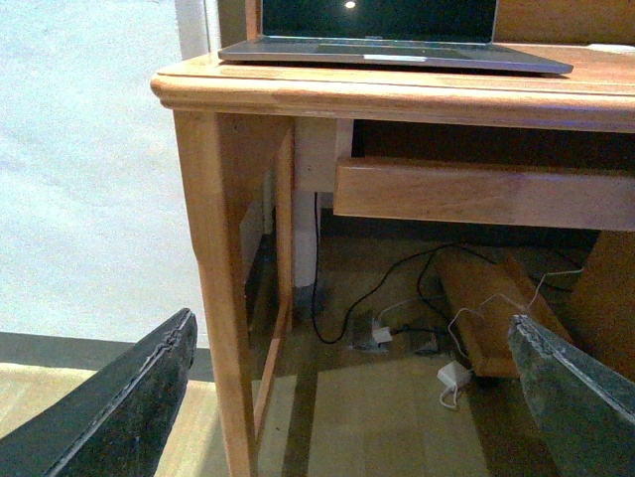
Let me know the depth of the spot at pixel (x=385, y=385). I need it in centimetres. Number only.
95.3
between the pull-out shelf located at (x=475, y=193) and the spot at pixel (x=119, y=287) which is further from camera
spot at pixel (x=119, y=287)
Range to the spot at pixel (x=496, y=116)? I need it in centimetres. Number only.
28.1
How far is the spot at pixel (x=119, y=124) from me, looking through this camera? I need it in centimetres. Number only.
60.6
Need the farther of the spot at pixel (x=582, y=74) and the spot at pixel (x=583, y=399) from the camera.
spot at pixel (x=582, y=74)
